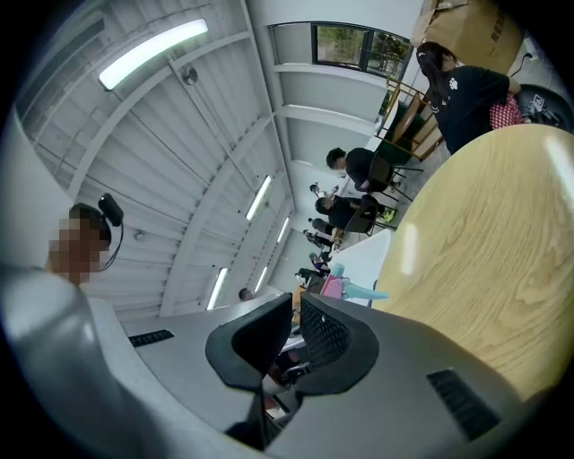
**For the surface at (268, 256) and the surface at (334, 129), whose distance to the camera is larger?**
The surface at (268, 256) is deeper.

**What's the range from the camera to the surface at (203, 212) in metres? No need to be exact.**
That's 1.8m.

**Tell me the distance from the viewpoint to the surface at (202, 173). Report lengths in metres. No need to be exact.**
Approximately 1.7m.

